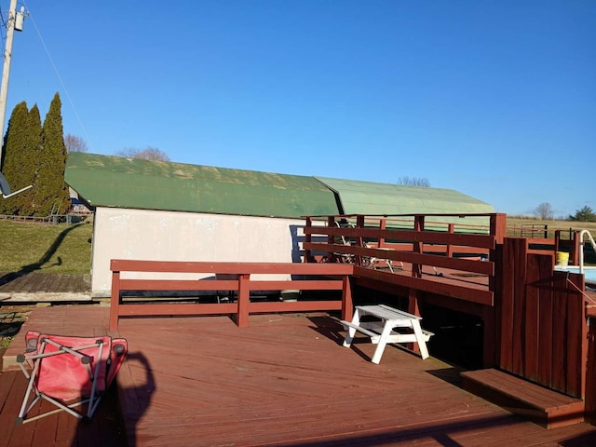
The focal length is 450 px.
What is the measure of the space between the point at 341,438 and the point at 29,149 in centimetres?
2682

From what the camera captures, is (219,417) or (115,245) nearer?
(219,417)

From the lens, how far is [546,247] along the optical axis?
1279 cm

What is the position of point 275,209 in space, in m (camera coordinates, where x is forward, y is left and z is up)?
(9.99, 0.51, 0.32)

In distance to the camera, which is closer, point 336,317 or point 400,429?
point 400,429

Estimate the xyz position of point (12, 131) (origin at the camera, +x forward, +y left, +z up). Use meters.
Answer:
(24.53, 15.59, 5.01)

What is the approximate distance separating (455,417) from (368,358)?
6.02 ft

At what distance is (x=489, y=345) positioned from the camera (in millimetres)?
4770

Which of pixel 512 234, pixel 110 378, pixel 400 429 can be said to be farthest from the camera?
pixel 512 234

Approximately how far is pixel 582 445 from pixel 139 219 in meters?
7.67

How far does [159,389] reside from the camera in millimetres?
4137

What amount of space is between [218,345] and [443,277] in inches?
137

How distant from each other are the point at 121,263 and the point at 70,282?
4227mm

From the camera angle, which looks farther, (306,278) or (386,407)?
(306,278)

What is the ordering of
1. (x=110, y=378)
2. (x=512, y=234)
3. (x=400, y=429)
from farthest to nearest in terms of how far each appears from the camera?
(x=512, y=234) > (x=110, y=378) > (x=400, y=429)

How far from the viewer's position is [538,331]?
4016mm

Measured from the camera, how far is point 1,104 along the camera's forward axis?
29.5ft

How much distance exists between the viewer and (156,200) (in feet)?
29.2

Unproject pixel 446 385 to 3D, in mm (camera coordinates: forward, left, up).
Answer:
(4582, -1516, -1649)

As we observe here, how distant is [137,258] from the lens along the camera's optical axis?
28.2 ft

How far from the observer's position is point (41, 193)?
80.5 ft

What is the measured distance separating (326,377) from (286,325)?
2.48 m

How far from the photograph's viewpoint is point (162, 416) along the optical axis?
3.54m
